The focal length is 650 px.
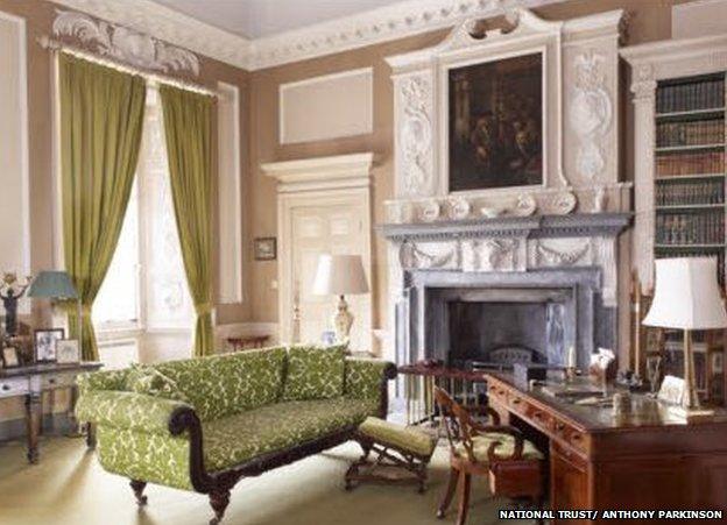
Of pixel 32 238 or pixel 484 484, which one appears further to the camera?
pixel 32 238

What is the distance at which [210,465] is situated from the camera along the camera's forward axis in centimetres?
357

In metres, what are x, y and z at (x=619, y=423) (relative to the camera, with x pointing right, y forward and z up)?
(1.16, 2.93, -0.73)

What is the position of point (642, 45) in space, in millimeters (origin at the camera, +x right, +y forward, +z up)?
(2369, 5500, 1840)

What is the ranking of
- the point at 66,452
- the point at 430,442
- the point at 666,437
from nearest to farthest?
the point at 666,437 → the point at 430,442 → the point at 66,452

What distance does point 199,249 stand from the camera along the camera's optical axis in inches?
285

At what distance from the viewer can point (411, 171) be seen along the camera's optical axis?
6.74 meters

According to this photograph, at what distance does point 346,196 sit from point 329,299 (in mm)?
1199

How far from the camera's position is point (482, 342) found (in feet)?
21.7

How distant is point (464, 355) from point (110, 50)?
15.3 ft

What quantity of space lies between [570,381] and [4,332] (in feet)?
14.6

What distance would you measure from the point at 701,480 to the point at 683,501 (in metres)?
0.13

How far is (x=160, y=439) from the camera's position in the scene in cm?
362

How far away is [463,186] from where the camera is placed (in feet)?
21.3

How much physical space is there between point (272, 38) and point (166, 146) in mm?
1848

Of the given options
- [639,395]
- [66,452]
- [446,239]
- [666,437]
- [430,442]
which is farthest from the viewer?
[446,239]

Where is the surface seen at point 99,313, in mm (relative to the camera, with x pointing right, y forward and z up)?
(-2758, 6770, -536)

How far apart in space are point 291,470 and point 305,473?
12 cm

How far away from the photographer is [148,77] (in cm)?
667

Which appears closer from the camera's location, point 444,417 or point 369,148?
point 444,417

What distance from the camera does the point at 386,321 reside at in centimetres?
698

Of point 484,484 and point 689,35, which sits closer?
point 484,484

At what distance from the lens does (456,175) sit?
653cm
